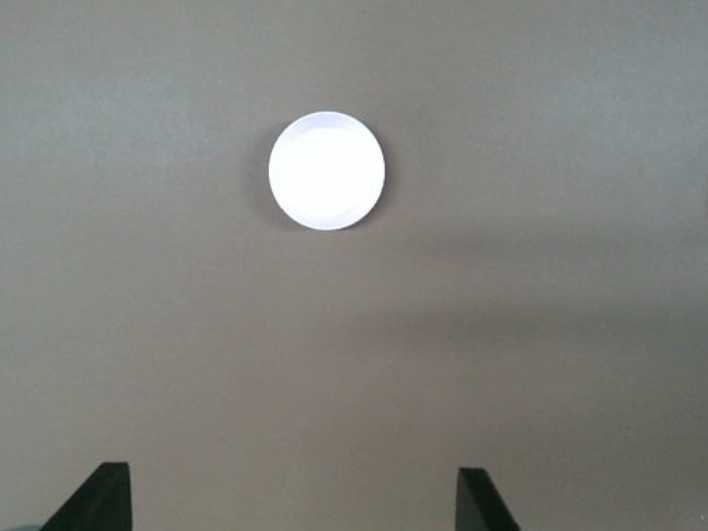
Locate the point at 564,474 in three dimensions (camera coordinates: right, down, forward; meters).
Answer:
(0.259, 0.258, 0.683)

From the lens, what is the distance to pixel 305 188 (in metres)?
0.611

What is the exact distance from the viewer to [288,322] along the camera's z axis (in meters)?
0.637

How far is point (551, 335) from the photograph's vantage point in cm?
65.6

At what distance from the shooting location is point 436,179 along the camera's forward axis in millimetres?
623

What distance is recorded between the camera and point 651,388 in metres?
0.672

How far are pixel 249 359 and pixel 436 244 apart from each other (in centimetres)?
25.4

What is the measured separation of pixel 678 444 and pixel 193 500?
601mm

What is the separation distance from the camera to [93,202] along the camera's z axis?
604 millimetres

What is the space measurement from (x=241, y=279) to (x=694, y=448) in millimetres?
589

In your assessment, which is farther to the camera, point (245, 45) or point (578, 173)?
point (578, 173)

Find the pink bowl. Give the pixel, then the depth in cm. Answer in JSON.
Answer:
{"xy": [325, 171], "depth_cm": 61.1}

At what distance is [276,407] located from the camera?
0.650m

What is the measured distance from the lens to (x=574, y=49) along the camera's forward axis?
61.0cm

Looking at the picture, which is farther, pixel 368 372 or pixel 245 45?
pixel 368 372

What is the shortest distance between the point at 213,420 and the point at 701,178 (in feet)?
2.046

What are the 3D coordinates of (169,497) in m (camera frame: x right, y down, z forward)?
(-0.228, 0.286, 0.660)
